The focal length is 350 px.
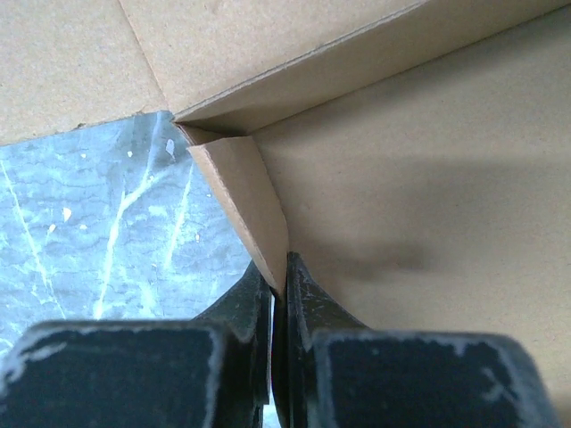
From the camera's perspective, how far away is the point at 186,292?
0.18 meters

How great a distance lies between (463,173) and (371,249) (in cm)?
5.2

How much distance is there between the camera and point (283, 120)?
0.15 meters

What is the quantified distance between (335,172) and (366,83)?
0.04m

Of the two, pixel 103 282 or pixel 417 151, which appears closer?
pixel 417 151

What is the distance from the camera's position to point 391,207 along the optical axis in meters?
0.16

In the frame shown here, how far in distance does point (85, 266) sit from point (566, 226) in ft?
0.77

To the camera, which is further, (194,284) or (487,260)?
(194,284)

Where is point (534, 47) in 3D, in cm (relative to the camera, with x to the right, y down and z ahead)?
(9.2, -6.2, 12.7)

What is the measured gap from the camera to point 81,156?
0.533ft

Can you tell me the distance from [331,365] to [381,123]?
0.13 m

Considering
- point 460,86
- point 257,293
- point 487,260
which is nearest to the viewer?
point 257,293

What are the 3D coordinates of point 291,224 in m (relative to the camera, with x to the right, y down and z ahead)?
(0.003, 0.004, 0.162)

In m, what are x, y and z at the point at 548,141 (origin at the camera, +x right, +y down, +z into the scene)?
(0.108, -0.031, 0.141)

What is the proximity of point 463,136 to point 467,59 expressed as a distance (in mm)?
30

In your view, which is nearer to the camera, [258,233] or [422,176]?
[258,233]

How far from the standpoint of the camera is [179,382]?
3.0 centimetres

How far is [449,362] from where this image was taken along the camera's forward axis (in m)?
0.03

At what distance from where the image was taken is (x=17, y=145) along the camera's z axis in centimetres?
16.3

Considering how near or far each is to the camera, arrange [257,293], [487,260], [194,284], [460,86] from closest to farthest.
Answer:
[257,293] → [460,86] → [487,260] → [194,284]

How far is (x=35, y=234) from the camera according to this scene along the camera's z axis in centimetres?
18.0

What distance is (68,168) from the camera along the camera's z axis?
165 mm

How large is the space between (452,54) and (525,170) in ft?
0.19
